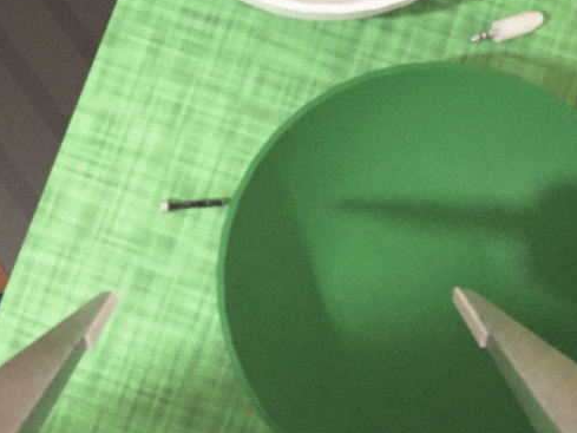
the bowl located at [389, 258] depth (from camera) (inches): 9.3
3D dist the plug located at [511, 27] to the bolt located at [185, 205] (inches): 7.4
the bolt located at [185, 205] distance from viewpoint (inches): 9.4
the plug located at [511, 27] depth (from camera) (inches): 9.6
